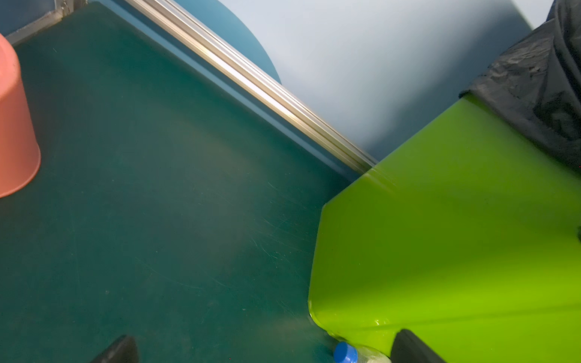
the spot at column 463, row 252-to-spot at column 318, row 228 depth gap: 22.1 cm.
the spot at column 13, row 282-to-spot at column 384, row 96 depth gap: 26.5 cm.
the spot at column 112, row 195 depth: 27.3 cm.
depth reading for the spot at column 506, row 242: 21.2 cm.
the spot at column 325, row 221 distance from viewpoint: 44.7 cm.
